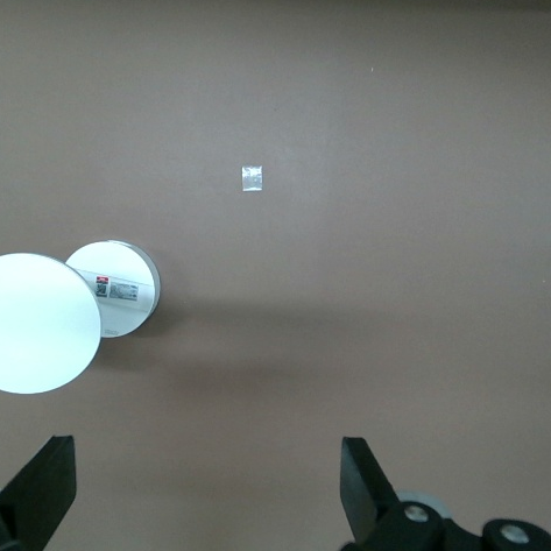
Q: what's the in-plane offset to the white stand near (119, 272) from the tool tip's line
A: The in-plane displacement between the gripper axis and the white stand near (119, 272) amounts to 0.132 metres left and 0.034 metres up.
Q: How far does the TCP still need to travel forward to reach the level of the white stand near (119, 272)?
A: The gripper's remaining advance to be level with the white stand near (119, 272) is 0.382 metres.
